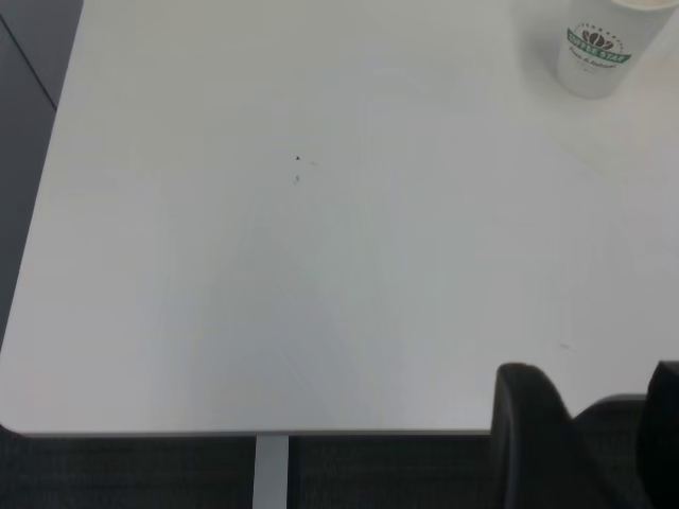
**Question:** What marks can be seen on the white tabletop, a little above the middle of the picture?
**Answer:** There are a few tiny dark specks on it.

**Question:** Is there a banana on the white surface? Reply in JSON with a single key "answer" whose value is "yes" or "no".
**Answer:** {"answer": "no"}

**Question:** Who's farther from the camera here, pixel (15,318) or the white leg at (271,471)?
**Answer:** Between the white leg at (271,471) and pixel (15,318), the one that lies farther from the camera is the white leg at (271,471).

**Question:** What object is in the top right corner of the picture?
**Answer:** It is a paper cup.

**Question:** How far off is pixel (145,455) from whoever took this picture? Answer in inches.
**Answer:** Pixel (145,455) appears at a camera distance of 49.6 inches.

